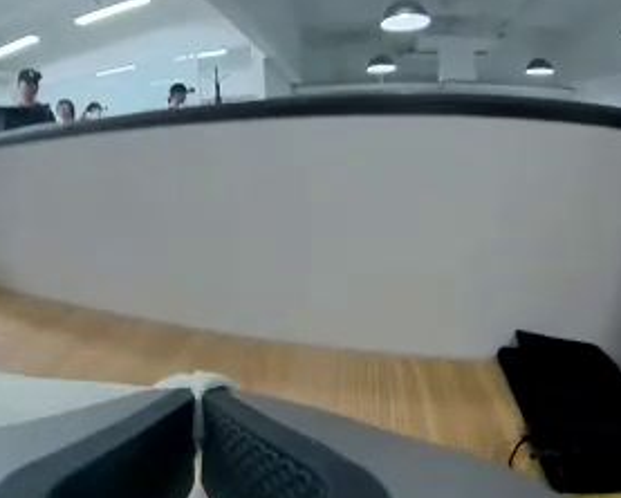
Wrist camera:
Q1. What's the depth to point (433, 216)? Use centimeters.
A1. About 31.3 cm

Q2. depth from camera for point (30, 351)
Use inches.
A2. About 11.0 in

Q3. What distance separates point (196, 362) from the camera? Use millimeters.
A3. About 315 mm

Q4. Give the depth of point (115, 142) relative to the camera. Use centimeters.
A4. About 31.0 cm

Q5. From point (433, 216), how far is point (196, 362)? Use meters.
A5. About 0.262 m

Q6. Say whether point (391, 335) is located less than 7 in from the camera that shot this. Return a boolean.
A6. False

